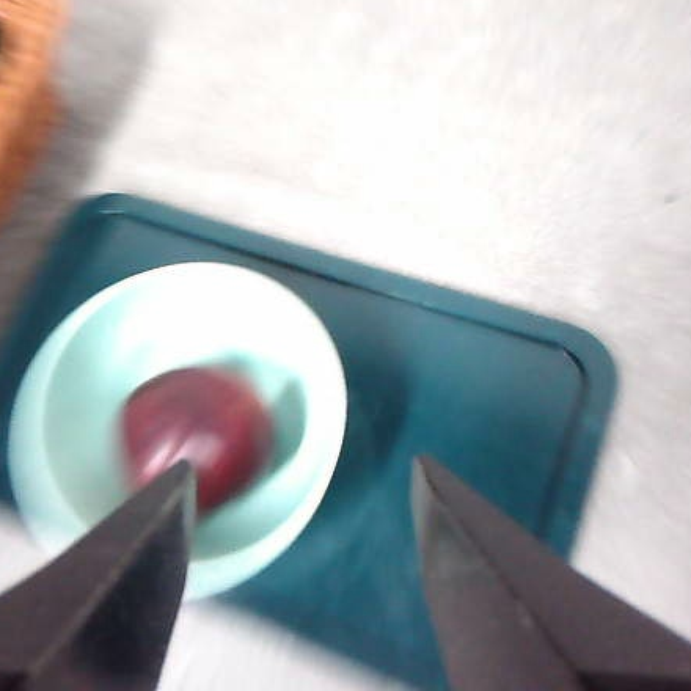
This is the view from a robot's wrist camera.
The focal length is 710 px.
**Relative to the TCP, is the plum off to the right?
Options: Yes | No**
No

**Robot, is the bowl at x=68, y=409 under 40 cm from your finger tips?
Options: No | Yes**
Yes

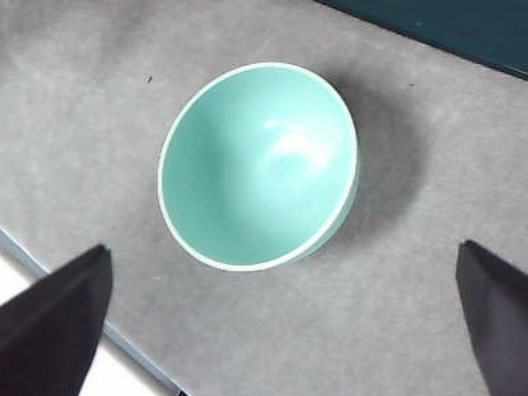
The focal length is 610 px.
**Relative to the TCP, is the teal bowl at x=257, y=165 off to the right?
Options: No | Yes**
No

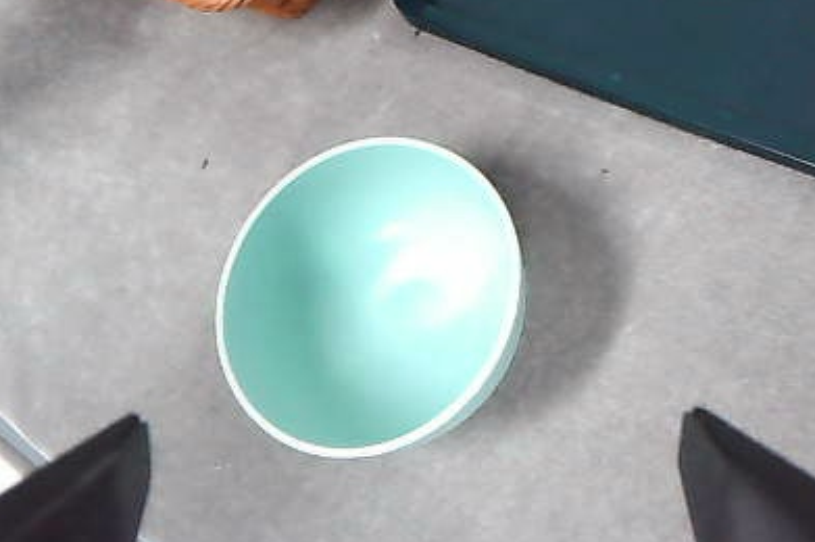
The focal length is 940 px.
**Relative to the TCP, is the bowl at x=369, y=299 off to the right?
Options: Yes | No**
No

